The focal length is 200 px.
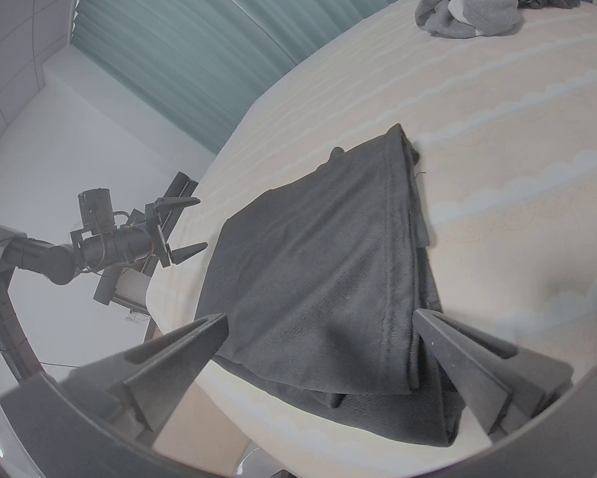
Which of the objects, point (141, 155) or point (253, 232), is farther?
point (141, 155)

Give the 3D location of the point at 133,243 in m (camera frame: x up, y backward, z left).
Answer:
(-0.013, -0.263, 0.253)

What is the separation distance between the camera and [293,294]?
0.148 meters

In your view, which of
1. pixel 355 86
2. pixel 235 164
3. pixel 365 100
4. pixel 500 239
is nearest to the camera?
pixel 500 239

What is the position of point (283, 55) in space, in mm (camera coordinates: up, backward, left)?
(1368, -1152, 143)

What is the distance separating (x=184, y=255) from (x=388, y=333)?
0.371 m

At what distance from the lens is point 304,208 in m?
0.203

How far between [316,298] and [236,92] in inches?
80.67

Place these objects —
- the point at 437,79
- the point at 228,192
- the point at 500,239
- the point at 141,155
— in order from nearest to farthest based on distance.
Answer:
1. the point at 500,239
2. the point at 437,79
3. the point at 228,192
4. the point at 141,155

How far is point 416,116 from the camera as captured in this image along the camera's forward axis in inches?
6.32

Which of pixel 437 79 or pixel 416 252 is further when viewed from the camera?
pixel 437 79

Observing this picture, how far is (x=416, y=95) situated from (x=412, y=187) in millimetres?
142

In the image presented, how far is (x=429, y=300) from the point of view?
0.332 ft

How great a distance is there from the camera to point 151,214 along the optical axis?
0.265 m

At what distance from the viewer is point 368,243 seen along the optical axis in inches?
5.01

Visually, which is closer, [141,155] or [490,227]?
[490,227]

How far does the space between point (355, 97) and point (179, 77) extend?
2146 millimetres

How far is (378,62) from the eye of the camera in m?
0.270

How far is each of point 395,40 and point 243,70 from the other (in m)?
1.591

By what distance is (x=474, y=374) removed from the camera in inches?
1.75

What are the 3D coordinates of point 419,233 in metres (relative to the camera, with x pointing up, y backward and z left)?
(0.002, -0.116, -0.077)

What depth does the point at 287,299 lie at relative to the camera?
150mm

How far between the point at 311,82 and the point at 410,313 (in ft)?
2.091
